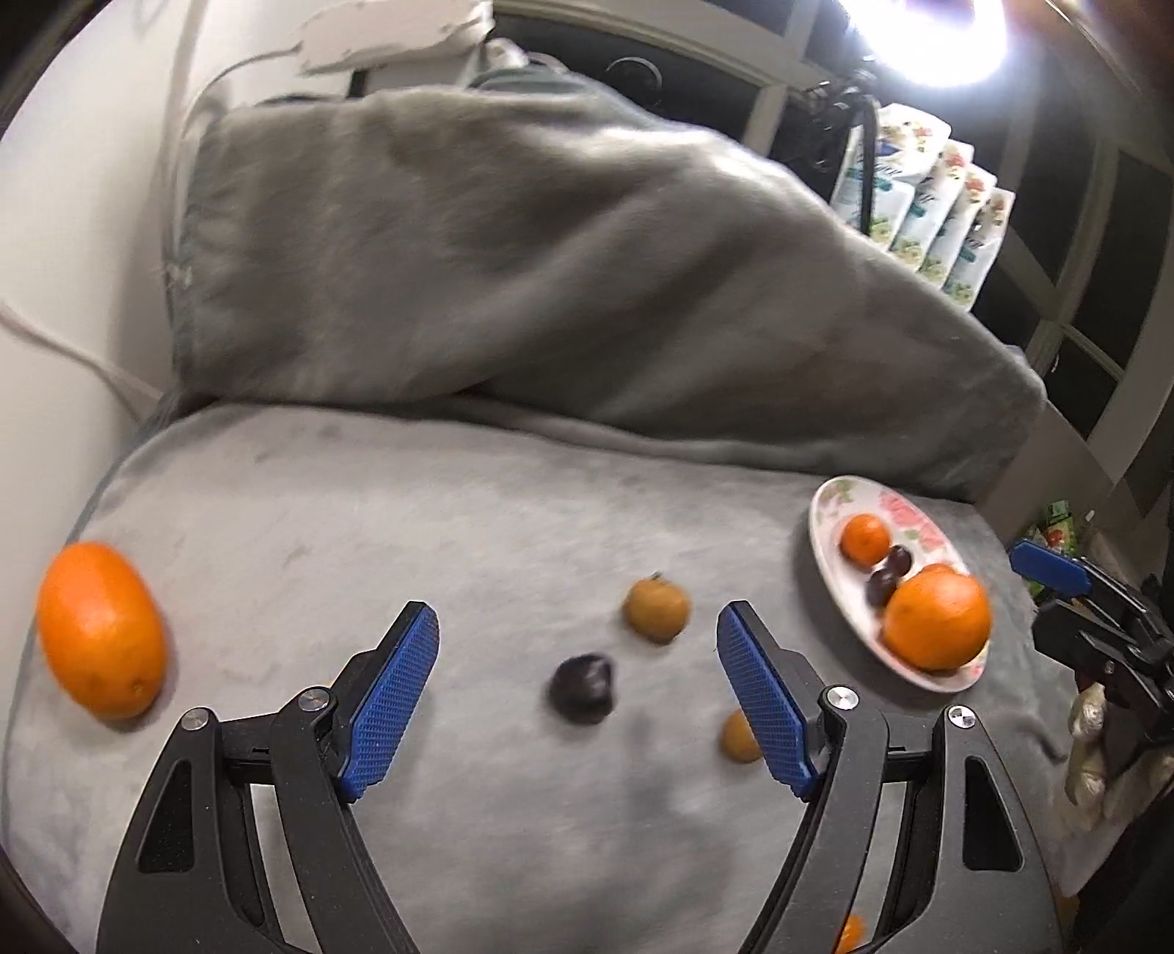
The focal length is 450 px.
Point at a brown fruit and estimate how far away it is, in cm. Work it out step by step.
Location: (658, 607)
Edges: (628, 591), (685, 627)
Size in pixels = sqrt((685 - 628)^2 + (627 - 591)^2) = 67 px
True size: about 3.0 cm
Distance from the camera = focal length * true size / size in pixels = 450 * 3.0 / 67 = 20.1 cm
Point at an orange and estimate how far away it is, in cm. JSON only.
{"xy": [935, 624], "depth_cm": 17.7}
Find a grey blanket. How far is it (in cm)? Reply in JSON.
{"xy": [544, 249], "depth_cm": 21.0}
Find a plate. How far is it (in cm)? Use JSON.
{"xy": [841, 498], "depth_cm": 28.4}
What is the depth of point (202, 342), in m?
0.178
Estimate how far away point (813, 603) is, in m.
0.237
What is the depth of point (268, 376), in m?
0.227
